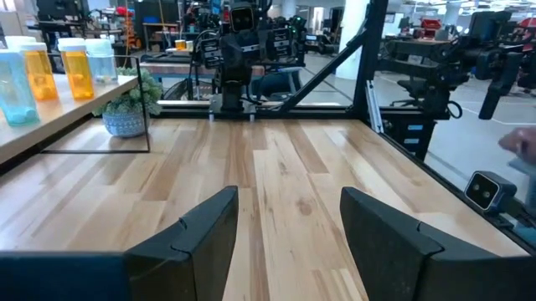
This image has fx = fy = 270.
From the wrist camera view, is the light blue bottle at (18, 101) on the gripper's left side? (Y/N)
Y
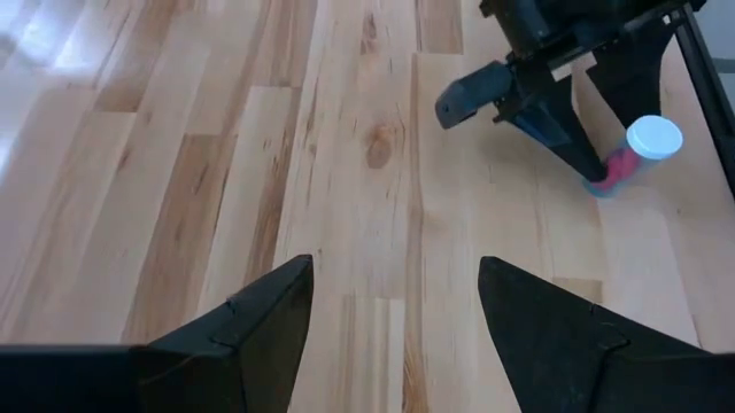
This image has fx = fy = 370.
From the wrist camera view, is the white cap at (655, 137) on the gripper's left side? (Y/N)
N
